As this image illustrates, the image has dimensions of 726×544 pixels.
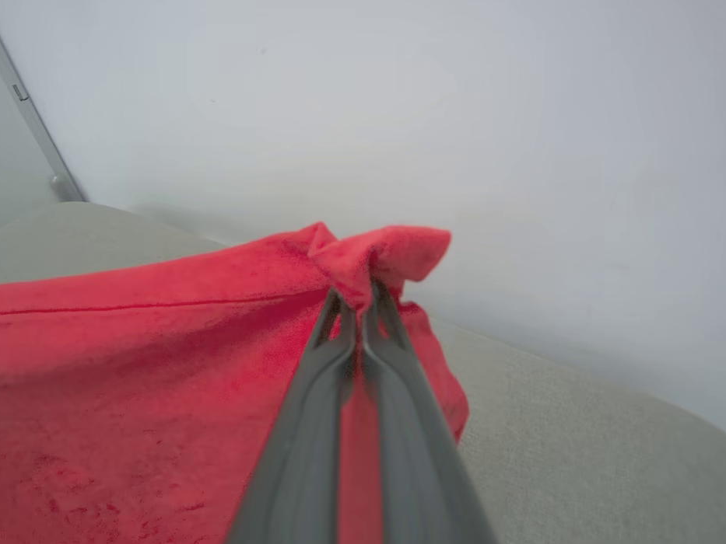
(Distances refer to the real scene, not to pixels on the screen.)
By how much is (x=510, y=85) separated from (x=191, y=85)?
0.475 m

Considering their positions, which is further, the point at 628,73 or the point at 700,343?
the point at 700,343

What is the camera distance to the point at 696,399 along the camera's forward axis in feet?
1.935

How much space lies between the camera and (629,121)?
16.10 inches

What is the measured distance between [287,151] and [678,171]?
0.510 metres

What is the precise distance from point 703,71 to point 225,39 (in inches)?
22.32

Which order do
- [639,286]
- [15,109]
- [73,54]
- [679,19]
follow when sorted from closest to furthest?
[679,19] → [639,286] → [73,54] → [15,109]

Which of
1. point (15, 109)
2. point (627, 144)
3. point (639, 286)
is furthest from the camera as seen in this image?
point (15, 109)

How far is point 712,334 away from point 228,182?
787 mm

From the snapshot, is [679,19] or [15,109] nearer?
[679,19]

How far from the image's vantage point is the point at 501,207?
1.717ft

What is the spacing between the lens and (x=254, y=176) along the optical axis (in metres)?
0.656

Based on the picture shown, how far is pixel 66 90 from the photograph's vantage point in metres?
0.714

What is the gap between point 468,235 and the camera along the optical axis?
0.568m

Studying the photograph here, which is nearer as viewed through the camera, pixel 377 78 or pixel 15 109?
pixel 377 78

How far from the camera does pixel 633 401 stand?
0.464 meters

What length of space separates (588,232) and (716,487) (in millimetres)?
310

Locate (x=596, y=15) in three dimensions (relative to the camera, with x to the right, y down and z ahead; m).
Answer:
(0.229, -0.252, 0.366)

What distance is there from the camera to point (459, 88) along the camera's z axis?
453mm

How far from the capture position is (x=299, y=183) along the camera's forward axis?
2.056 feet

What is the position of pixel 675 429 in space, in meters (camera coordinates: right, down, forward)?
(0.366, 0.184, 0.441)

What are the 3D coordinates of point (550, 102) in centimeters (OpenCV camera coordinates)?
(21.1, -19.2, 42.7)

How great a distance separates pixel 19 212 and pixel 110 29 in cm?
57.4
